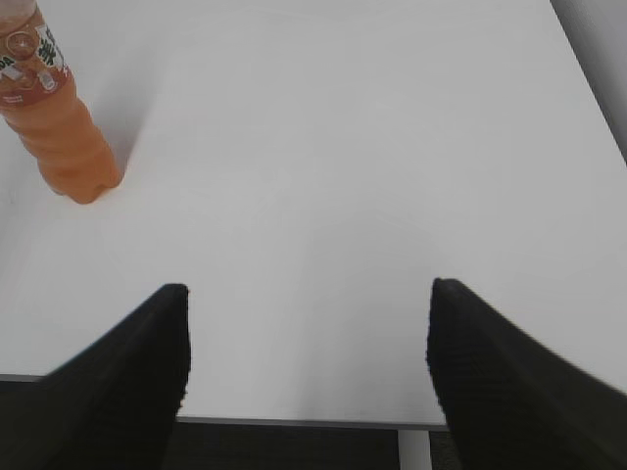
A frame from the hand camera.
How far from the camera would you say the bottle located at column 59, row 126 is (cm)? about 37.1cm
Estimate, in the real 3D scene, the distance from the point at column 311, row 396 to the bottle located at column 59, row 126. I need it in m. about 0.276m
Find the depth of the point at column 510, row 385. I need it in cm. about 7.7cm
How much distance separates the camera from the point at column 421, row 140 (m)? about 0.480m
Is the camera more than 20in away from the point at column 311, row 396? no
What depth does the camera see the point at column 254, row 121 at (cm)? about 50.0cm
